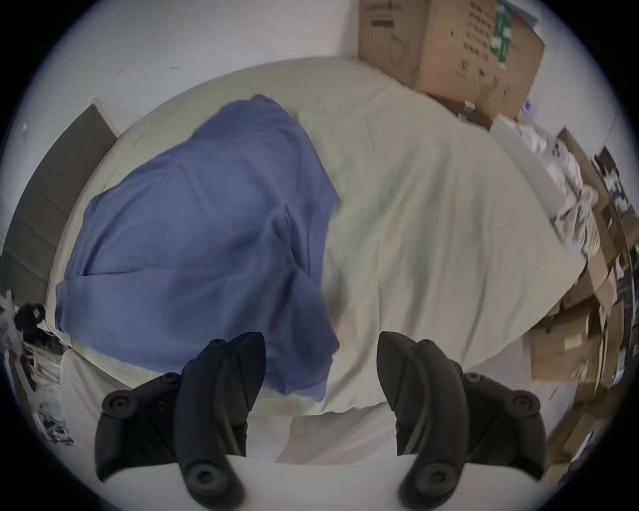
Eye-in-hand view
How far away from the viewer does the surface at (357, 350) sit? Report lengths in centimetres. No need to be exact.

14

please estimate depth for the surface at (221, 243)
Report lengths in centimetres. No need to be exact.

20

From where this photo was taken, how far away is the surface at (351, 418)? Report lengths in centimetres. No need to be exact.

12

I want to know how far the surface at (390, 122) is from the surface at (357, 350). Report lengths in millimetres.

342

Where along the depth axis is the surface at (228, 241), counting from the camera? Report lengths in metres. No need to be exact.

0.20

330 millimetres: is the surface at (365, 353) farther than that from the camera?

No

